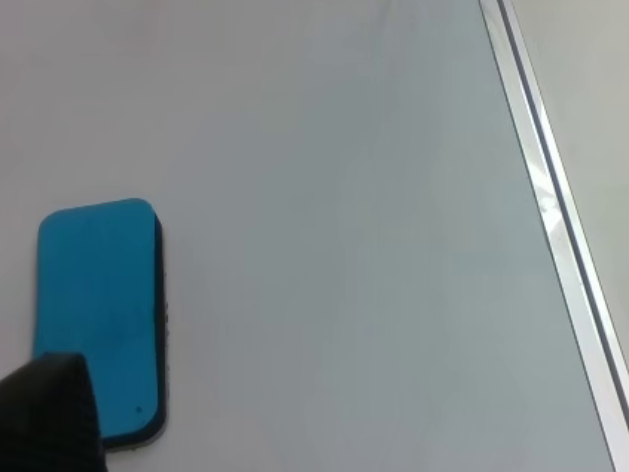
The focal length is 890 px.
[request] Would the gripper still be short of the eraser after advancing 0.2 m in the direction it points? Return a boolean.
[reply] true
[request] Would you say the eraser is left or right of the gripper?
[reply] left
